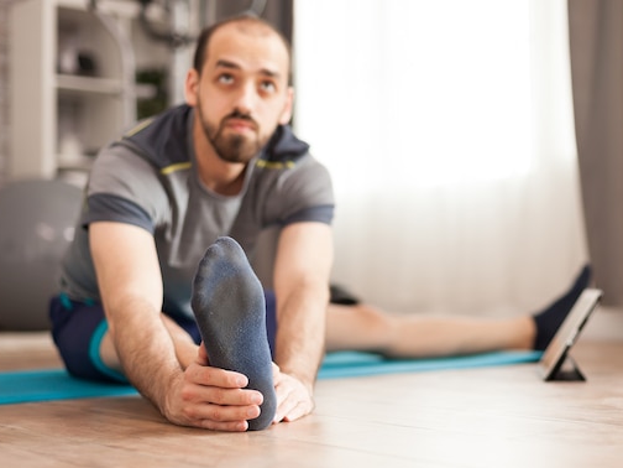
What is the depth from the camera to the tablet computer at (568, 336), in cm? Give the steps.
Opposite edges: (586, 288), (567, 381)
Real size across the view ≈ 19.0 cm
Size in pixels = sqrt((586 - 567)^2 + (381 - 288)^2) = 95 px
Focal length ≈ 950 px
Depth = focal length * real size / size in pixels = 950 * 19.0 / 95 = 190.0 cm
